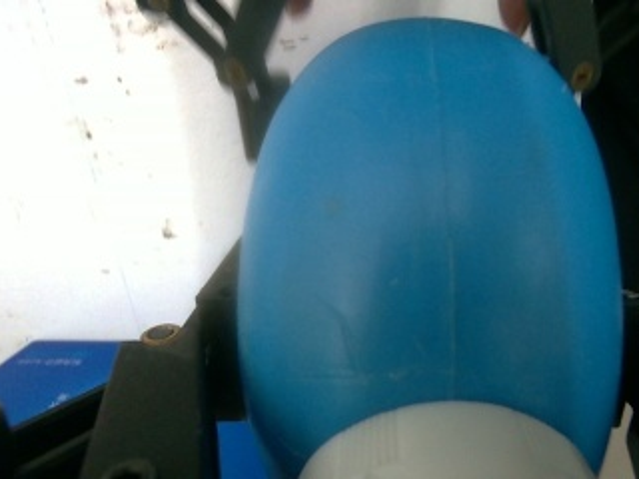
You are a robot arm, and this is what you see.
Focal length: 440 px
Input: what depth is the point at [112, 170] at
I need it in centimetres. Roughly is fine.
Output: 29
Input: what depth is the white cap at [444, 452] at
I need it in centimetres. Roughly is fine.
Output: 5
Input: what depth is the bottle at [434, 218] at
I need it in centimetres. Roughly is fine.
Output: 6
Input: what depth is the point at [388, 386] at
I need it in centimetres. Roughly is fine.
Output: 6
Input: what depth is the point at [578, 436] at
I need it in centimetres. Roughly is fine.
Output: 6
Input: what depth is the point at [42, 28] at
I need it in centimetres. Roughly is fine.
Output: 26
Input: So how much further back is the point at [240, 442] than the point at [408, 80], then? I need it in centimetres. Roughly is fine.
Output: 16
